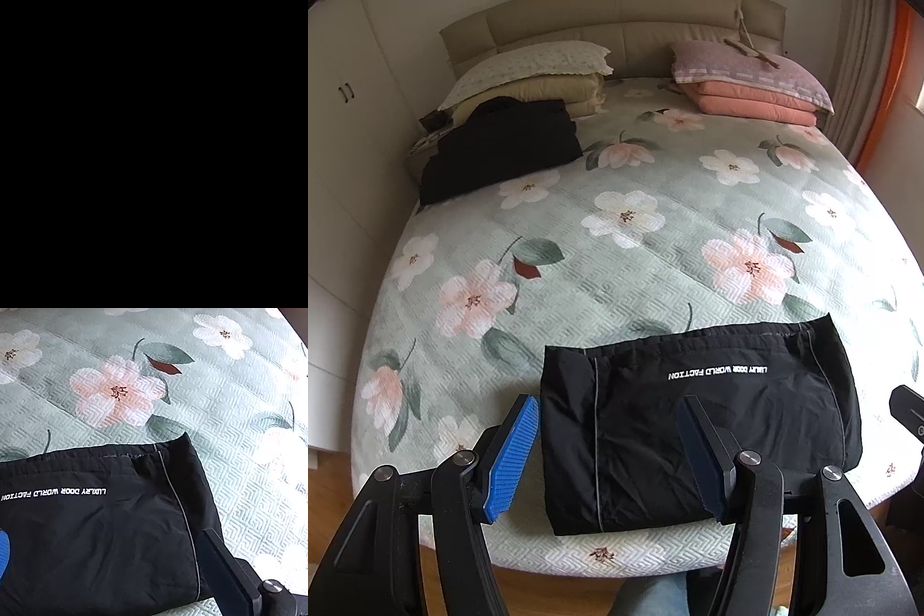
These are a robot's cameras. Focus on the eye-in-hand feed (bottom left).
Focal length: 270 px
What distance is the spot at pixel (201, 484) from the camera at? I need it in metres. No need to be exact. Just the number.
0.46
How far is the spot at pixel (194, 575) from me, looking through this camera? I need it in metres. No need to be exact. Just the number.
0.40
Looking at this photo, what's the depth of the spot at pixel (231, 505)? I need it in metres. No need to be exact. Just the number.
0.54
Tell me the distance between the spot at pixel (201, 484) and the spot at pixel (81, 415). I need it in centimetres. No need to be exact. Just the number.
30
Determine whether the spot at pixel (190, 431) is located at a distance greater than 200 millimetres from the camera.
yes
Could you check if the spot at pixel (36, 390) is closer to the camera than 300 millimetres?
no
